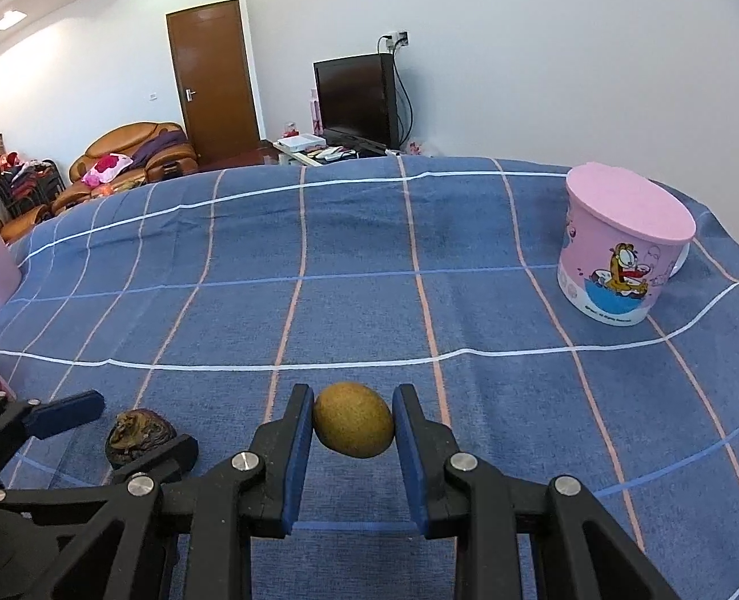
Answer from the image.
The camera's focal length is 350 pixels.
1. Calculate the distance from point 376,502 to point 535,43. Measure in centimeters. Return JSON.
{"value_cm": 116.3}
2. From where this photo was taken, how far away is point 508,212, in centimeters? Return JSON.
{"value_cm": 27.2}
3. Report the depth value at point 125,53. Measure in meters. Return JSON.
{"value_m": 2.439}
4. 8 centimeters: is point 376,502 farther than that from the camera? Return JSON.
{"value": true}
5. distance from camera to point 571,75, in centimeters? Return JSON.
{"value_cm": 71.2}
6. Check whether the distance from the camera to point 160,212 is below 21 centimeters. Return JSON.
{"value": false}
